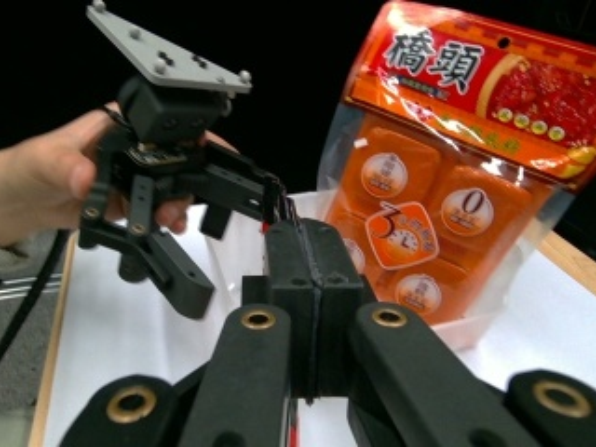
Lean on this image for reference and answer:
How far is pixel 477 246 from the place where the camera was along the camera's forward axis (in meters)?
0.325

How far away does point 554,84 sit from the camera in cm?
29.1

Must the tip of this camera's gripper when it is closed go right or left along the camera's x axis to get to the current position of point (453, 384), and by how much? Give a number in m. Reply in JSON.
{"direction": "right", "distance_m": 0.022}

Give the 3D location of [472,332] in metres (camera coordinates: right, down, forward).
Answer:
(0.139, 0.088, 0.337)

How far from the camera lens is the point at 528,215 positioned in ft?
1.012

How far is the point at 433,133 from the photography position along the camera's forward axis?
0.314m

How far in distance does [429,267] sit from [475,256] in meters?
0.036

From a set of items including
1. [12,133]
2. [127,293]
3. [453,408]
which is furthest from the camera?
[12,133]

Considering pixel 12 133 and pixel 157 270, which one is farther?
pixel 12 133

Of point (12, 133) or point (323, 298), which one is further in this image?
point (12, 133)

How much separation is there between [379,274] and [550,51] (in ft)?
0.661

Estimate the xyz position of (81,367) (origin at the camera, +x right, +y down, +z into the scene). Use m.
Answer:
(-0.175, 0.116, 0.311)

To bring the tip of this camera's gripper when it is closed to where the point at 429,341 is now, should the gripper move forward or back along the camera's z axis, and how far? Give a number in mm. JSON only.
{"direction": "back", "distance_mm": 47}

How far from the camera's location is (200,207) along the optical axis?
1.665ft

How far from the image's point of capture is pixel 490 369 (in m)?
0.345

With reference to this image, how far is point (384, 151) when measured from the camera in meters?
0.329

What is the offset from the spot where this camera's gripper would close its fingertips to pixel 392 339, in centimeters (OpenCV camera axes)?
(1.6, 1.2, -4.7)

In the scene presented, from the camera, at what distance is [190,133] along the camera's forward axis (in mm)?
242

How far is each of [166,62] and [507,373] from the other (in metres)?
0.345

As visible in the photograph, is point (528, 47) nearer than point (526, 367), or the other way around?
point (528, 47)

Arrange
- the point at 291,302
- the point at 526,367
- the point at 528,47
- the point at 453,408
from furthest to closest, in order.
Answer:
the point at 526,367
the point at 528,47
the point at 291,302
the point at 453,408

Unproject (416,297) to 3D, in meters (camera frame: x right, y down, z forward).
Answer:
(0.098, 0.062, 0.349)

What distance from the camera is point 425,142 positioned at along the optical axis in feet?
1.040

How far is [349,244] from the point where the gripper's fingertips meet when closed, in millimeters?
245

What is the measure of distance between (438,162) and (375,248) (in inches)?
3.34

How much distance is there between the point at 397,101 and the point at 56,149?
0.795 ft

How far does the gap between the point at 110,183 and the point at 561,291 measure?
435mm
